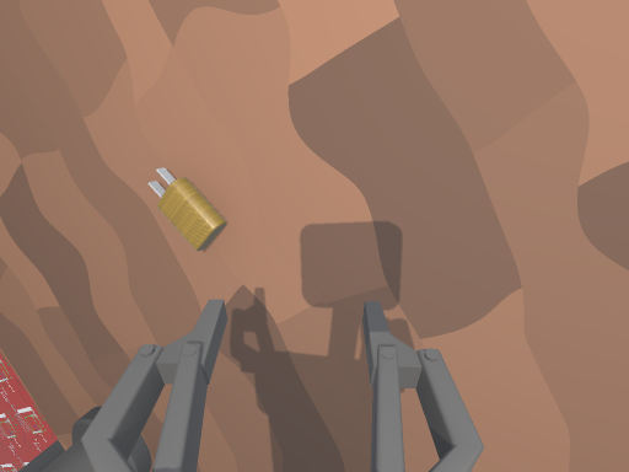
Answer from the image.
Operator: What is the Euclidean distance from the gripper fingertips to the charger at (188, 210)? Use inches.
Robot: 4 in.
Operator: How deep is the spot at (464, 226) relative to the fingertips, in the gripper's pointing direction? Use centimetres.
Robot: 4 cm.
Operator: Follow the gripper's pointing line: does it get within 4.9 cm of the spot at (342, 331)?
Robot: No.
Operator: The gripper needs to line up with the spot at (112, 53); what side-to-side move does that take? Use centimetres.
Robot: 12 cm to the left.
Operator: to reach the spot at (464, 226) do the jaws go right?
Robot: Yes.
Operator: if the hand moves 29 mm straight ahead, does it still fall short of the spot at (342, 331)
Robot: Yes.
